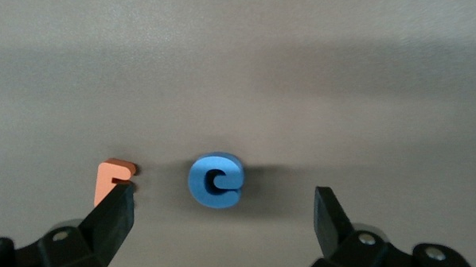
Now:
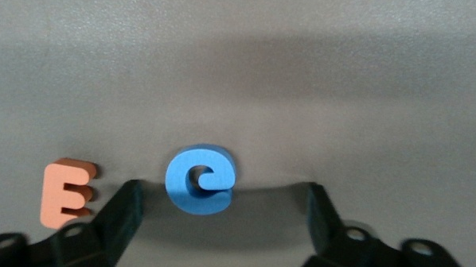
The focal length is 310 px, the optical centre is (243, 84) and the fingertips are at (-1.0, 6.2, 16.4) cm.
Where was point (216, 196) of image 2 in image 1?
[227, 193]
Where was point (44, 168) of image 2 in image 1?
[98, 166]
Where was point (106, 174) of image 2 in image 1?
[143, 172]
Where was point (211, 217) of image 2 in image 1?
[224, 209]
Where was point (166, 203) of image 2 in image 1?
[189, 195]
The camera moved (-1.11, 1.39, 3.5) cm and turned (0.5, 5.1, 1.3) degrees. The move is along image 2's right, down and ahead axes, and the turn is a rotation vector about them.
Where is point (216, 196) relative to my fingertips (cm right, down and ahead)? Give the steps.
Match in image 1: (227, 193)
Lens distortion: small
Corrected for the turn = (227, 193) rotated by (-0.5, -5.1, -1.3) degrees = (202, 198)
Disparity in x = 202 − 216 = -14 px
Pixels from centre = 202 − 243 = -41 px
Depth = (focal length × move right − pixels from centre × move ahead) ÷ disparity = (310 × (-1.11) − (-41) × 3.5) ÷ (-14) = (-344.1 − (-143.5)) ÷ (-14) = -200.6 ÷ (-14) = 14.3 cm
Right of the camera = (x − centre x) × depth ÷ focal length = (216 − 243) × 14.3 ÷ 310 = -1.2 cm
Down from the camera = (y − centre y) × depth ÷ focal length = (196 − 84) × 14.3 ÷ 310 = 5.2 cm
Offset = (right, down, depth) − fingertips = (-1.2, 5.2, 14.3) − (-1.0, 6.2, 16.4) = (-0.2, -1.0, -2.1) cm
Between the fingers? maybe
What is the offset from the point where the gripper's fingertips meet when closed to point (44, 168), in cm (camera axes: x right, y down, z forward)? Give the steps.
Match in image 1: (98, 166)
Lens distortion: small
Corrected for the turn = (98, 166) rotated by (-0.5, -5.1, -1.3) degrees = (64, 177)
Disparity in x = 64 − 44 = 20 px
Pixels from centre = 64 − 243 = -179 px
Depth = (focal length × move right − pixels from centre × move ahead) ÷ disparity = (310 × (-1.11) − (-179) × 3.5) ÷ 20 = (-344.1 − (-626.5)) ÷ 20 = 282.4 ÷ 20 = 14.1 cm
Right of the camera ≈ -9.2 cm
Down from the camera ≈ 3.9 cm
Offset = (right, down, depth) − fingertips = (-9.2, 3.9, 14.1) − (-1.0, 6.2, 16.4) = (-8.2, -2.3, -2.3) cm
Between the fingers? no
